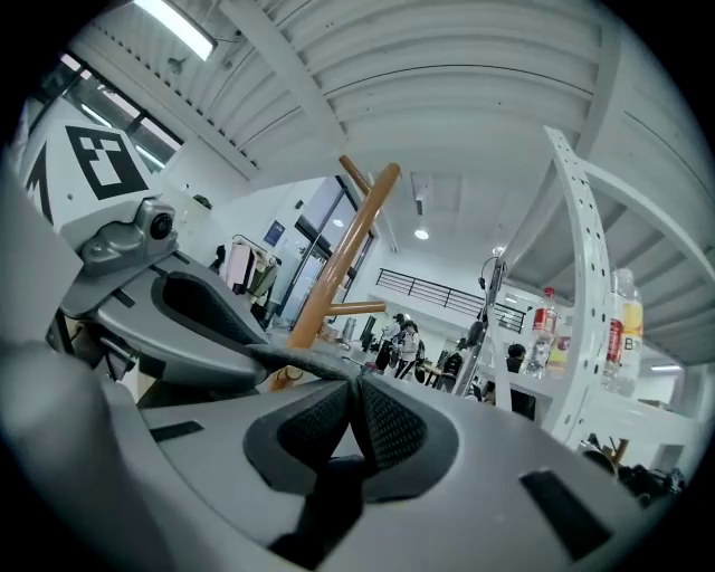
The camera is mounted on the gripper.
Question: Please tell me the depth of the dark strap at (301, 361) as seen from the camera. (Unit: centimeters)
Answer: 10.3 cm

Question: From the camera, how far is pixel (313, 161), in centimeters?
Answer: 150.0 cm

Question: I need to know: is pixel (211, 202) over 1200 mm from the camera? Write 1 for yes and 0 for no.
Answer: 1

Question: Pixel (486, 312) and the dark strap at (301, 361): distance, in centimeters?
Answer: 75.4 cm

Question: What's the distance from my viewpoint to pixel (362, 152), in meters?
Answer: 1.209 m

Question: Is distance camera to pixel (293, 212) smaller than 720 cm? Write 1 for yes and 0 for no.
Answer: 1

